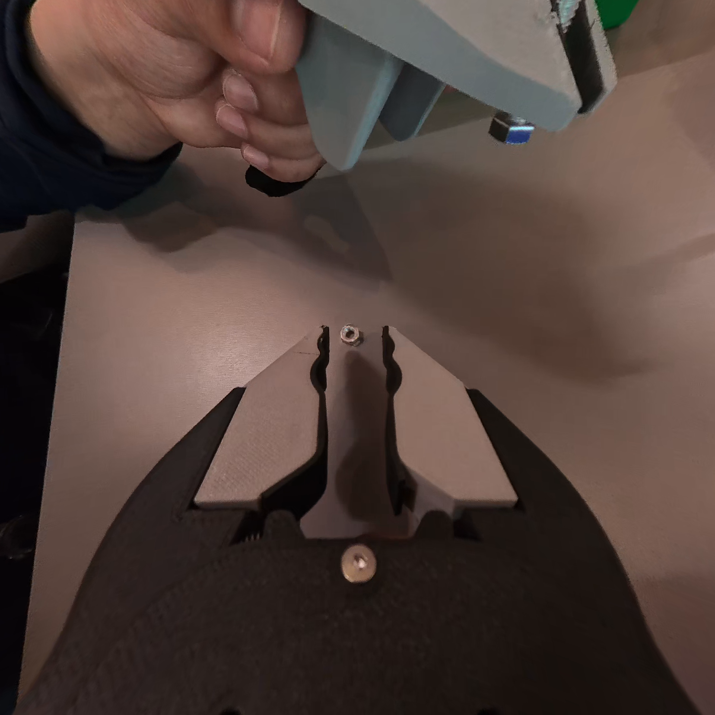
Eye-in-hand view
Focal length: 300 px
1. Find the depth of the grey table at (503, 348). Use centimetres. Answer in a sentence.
Seen from the camera, the grey table at (503, 348) lies at a depth of 15.9 centimetres.
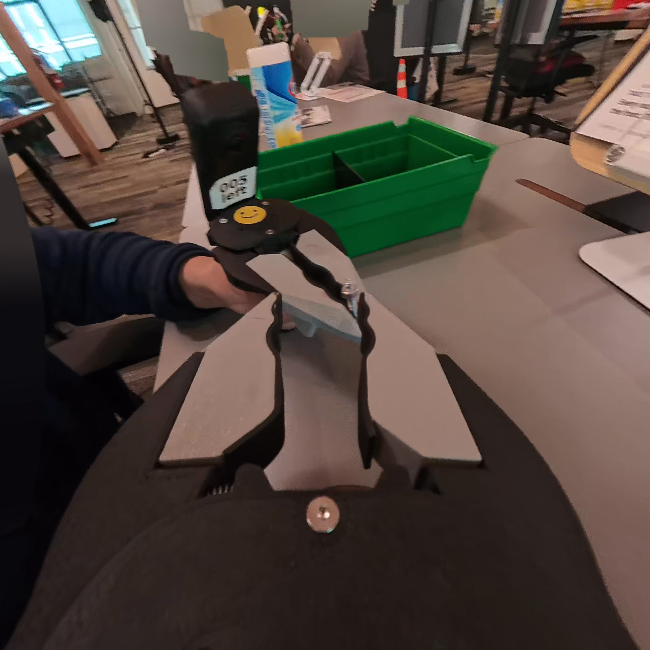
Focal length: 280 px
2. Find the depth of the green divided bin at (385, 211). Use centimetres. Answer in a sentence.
Seen from the camera, the green divided bin at (385, 211) lies at a depth of 34.6 centimetres.
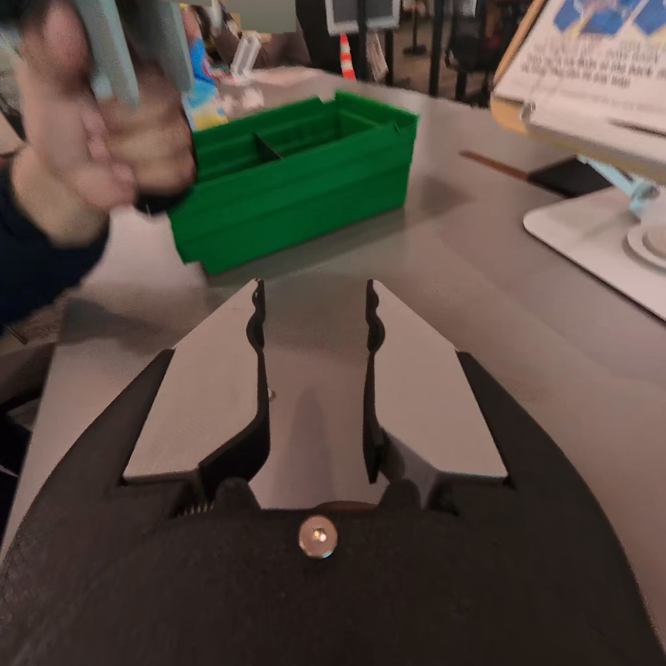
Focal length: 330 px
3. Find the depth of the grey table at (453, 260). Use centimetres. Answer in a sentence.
Seen from the camera, the grey table at (453, 260) lies at a depth of 33.3 centimetres.
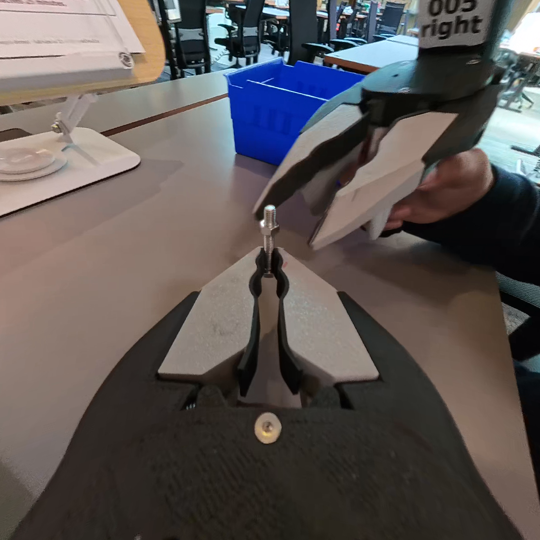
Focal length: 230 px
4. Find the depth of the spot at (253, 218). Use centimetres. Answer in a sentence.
Seen from the camera, the spot at (253, 218) lies at a depth of 27.9 centimetres.
